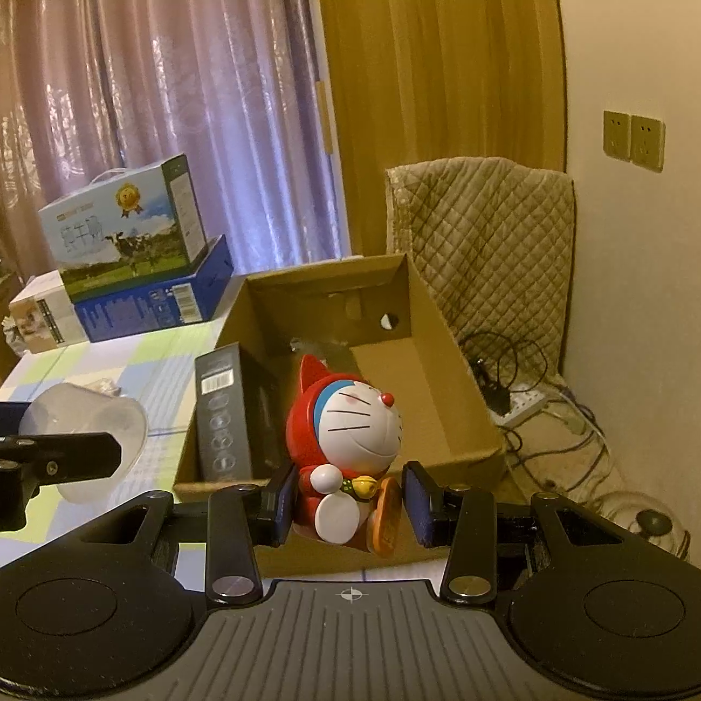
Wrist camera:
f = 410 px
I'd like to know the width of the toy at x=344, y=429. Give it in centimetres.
My estimate is 3.5 centimetres.
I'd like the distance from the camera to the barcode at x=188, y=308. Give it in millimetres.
About 670 millimetres from the camera.
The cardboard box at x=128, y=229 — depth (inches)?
It's 22.7 inches away.
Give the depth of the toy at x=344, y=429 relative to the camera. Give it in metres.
Estimated at 0.126 metres.
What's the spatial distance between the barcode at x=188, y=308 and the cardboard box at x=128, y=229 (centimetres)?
Straight line: 17.8 centimetres.
